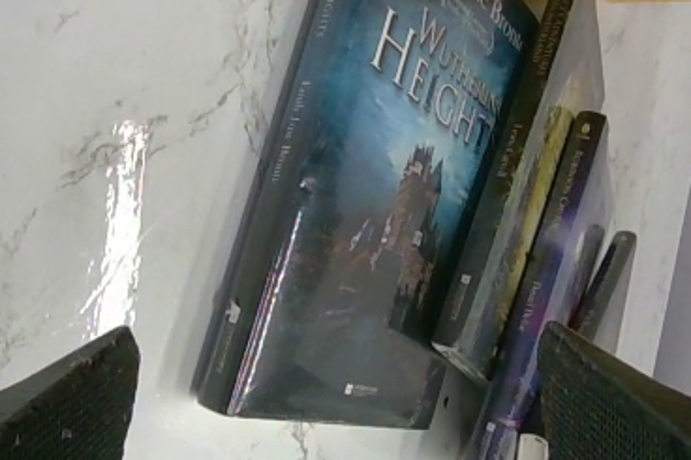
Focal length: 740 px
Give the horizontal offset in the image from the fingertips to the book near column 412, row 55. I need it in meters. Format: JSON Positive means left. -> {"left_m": -0.030}
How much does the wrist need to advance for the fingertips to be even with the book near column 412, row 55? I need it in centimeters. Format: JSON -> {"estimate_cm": 16.2}
